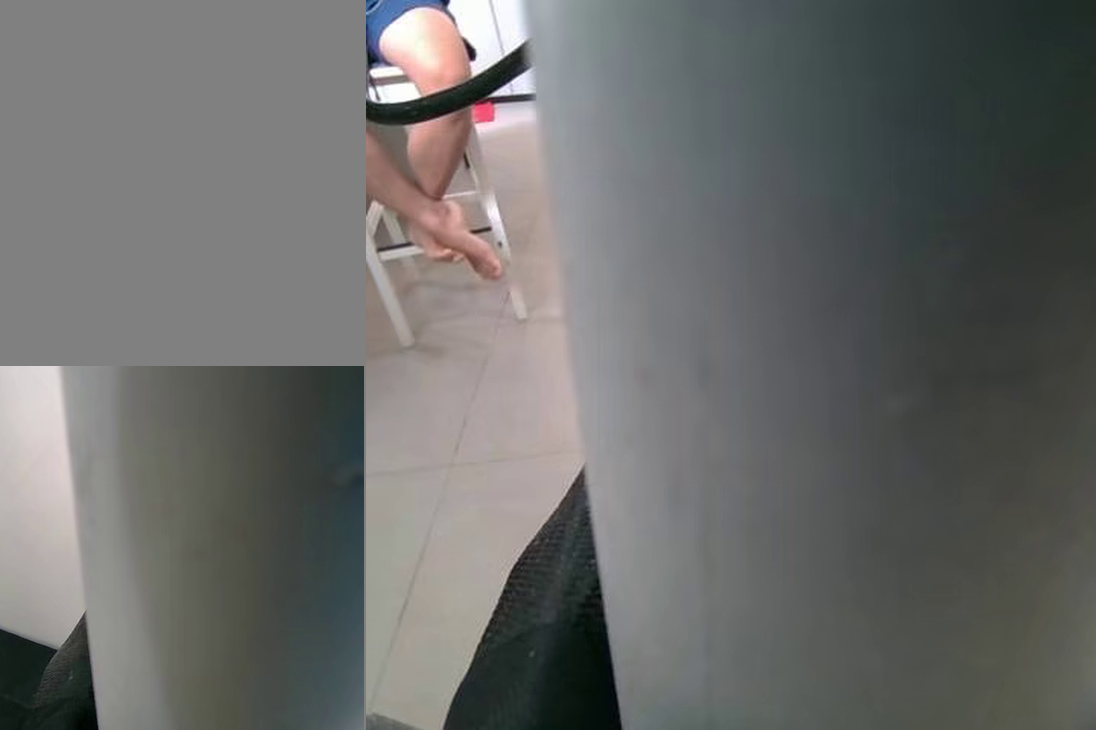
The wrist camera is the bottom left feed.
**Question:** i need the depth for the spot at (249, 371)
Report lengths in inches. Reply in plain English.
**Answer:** In camera coordinates, the spot at (249, 371) has a depth of 3.9 in.

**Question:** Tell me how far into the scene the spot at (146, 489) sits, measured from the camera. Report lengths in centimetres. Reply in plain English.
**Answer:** Measured from the camera, the spot at (146, 489) is 13.3 cm away.

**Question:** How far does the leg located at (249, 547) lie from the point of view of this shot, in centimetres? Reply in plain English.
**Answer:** Measured from the camera, the leg located at (249, 547) is 9.5 cm away.

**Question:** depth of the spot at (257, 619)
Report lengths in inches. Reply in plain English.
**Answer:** The camera sees the spot at (257, 619) at a depth of 3.3 in.

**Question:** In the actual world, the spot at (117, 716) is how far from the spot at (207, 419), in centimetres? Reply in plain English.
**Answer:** In the real scene, the spot at (117, 716) and the spot at (207, 419) are separated by 8.2 cm, point to point.

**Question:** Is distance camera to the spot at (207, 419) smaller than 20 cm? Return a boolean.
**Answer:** True

